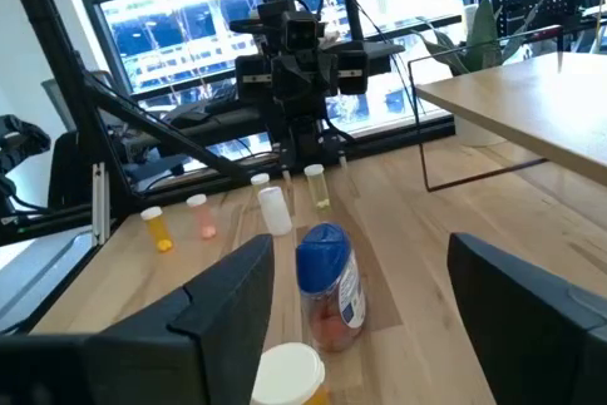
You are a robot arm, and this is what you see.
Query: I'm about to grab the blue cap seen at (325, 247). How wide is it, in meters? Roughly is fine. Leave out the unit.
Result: 0.04
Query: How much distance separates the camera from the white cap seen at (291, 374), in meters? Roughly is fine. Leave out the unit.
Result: 0.24
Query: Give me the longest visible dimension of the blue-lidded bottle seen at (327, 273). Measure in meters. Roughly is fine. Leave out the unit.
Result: 0.10
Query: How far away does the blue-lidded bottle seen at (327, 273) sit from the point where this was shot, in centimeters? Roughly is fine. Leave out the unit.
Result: 31
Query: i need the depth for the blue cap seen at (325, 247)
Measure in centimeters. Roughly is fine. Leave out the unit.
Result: 31
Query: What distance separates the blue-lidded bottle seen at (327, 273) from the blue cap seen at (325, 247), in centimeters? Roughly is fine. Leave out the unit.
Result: 2
